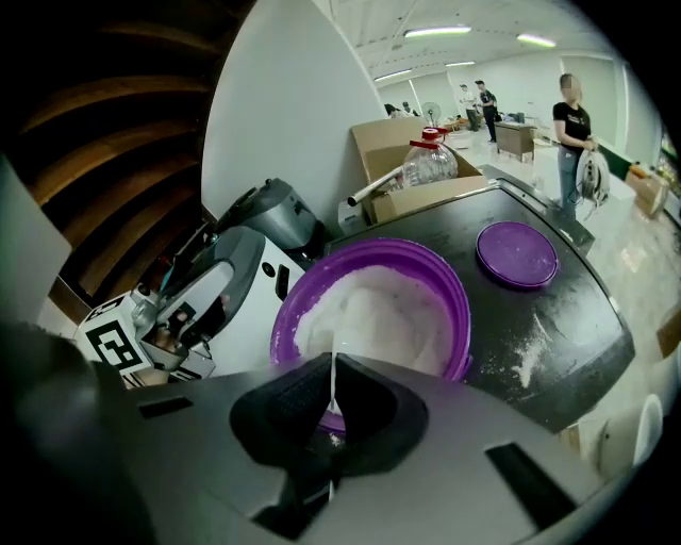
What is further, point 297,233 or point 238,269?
point 297,233

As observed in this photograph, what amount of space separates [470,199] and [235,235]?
676mm

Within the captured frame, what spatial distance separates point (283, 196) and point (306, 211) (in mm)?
228

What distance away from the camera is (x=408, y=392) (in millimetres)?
58

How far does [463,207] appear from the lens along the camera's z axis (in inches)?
13.25

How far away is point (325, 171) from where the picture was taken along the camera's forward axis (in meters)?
1.110

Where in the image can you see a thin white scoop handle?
(333, 375)

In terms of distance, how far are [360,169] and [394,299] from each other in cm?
127.4

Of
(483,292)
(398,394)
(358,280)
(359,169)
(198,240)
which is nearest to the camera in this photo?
(398,394)

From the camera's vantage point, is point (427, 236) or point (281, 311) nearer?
point (281, 311)

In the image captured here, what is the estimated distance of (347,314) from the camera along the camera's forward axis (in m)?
0.168

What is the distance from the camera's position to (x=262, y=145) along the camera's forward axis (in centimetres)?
91.8

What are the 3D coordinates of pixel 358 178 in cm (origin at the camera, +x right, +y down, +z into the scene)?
(17.2, -77.3, 115.1)

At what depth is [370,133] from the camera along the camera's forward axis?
84.6cm

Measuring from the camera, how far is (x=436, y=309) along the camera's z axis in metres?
0.122

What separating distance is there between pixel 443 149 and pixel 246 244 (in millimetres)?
803

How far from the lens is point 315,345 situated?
0.157 metres

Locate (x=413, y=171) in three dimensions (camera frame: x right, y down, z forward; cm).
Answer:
(34.1, -46.0, 59.8)
